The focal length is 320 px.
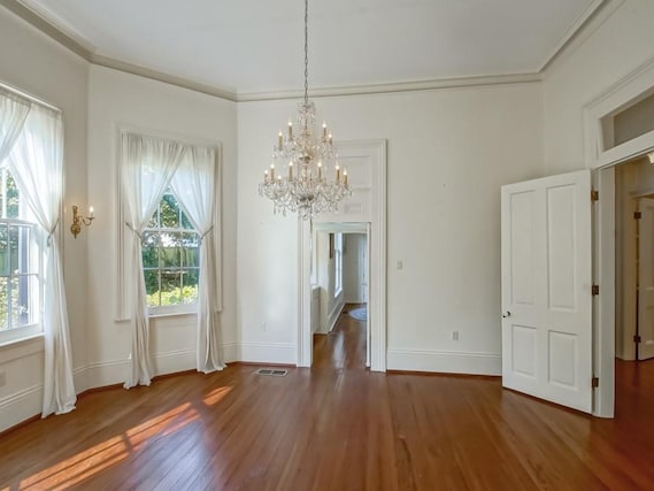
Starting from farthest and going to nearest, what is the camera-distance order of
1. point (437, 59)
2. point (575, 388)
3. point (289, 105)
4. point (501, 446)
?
1. point (289, 105)
2. point (437, 59)
3. point (575, 388)
4. point (501, 446)

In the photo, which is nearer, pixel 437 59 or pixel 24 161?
pixel 24 161

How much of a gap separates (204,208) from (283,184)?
178cm

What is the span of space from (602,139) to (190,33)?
160 inches

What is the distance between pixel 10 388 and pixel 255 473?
2.32 meters

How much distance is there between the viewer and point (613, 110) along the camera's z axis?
9.32 feet

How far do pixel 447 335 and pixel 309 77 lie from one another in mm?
3615

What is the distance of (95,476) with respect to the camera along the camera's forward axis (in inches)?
85.3

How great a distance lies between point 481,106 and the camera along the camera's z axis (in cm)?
401

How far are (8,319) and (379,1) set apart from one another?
4283 mm

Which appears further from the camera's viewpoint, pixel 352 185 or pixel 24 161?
pixel 352 185

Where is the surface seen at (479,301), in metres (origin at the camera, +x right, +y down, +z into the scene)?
(1.87, 0.69, 4.00)

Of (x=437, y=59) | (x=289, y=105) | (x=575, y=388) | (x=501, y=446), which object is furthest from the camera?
(x=289, y=105)

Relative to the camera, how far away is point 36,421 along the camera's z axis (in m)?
2.91

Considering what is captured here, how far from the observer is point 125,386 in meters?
3.59

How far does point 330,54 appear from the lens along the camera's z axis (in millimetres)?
3536

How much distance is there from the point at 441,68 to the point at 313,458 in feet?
13.7

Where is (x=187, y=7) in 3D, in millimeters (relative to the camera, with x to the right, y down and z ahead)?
(-1235, -2107, 2865)

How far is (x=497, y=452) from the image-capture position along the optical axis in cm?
245

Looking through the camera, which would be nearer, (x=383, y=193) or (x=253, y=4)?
(x=253, y=4)

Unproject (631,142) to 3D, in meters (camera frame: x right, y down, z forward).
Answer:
(2.43, -0.82, 2.61)

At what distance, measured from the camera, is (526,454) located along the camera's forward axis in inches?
95.7

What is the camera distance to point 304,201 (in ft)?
8.98
